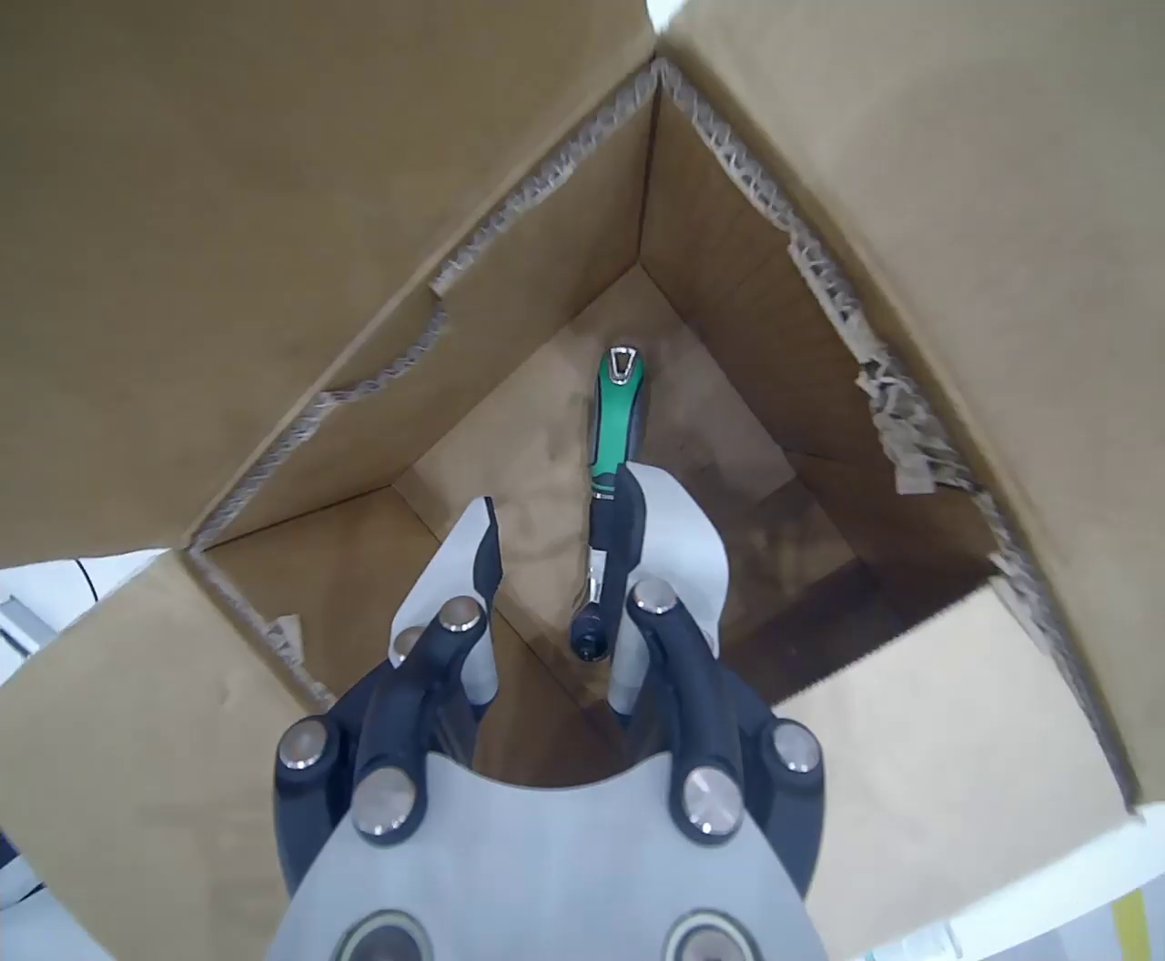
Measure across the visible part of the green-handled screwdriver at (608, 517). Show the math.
Real size ≈ 20.2 cm
Edge pixels: (594, 661), (625, 345)
Apparent size = √((625 − 594)² + (661 − 345)²) = 318 px
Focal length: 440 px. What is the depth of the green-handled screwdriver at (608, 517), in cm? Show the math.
Depth = focal length × real size / apparent size = 440 × 20.2 / 318 = 27.9 cm
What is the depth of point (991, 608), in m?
0.137
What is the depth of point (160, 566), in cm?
16.0
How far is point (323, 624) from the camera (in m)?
0.194
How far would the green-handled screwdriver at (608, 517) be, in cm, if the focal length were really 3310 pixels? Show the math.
Depth = focal length × real size / apparent size = 3310 × 20.2 / 318 = 210.3 cm
